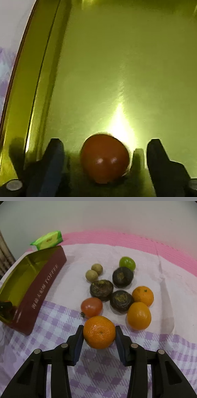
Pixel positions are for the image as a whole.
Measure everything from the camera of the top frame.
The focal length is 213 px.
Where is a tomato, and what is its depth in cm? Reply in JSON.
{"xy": [104, 156], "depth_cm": 11.6}
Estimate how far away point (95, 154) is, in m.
0.12
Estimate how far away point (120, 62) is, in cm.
16.9
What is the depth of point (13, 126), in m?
0.11
